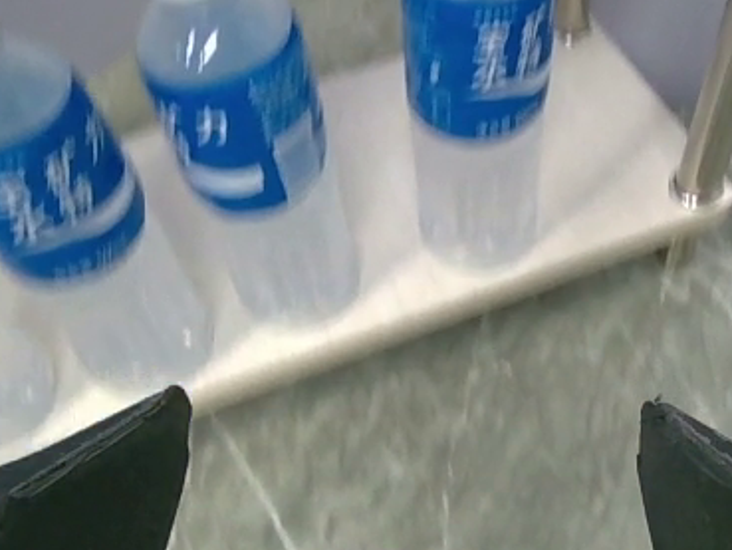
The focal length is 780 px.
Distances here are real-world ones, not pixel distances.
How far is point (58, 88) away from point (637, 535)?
329 mm

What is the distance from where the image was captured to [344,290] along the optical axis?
0.40 meters

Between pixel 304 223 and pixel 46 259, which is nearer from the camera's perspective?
pixel 46 259

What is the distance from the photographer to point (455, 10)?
0.29m

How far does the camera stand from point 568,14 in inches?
20.02

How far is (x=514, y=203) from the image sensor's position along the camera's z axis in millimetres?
383

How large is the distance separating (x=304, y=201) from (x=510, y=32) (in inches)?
4.22

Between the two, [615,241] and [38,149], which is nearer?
[38,149]

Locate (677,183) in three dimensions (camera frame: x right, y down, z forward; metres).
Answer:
(0.176, -0.052, 0.428)

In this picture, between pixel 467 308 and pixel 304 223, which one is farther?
pixel 467 308

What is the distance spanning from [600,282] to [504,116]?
18.7 centimetres

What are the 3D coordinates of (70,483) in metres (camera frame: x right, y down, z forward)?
(-0.039, 0.028, 0.105)

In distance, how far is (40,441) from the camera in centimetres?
38.7

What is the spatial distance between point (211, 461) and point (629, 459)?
231 mm

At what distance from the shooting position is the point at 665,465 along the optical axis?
12.6 cm

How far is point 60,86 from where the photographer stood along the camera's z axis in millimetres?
281

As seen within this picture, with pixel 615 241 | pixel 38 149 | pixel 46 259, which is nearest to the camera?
pixel 38 149

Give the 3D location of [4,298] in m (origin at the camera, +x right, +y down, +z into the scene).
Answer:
(-0.195, 0.014, 0.442)

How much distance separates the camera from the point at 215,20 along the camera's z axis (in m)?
0.27

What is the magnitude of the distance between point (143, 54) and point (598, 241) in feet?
0.82

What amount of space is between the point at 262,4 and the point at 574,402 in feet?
0.89

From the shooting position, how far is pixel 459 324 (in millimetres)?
472

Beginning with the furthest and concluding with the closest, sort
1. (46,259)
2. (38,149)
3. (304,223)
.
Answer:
(304,223) > (46,259) > (38,149)
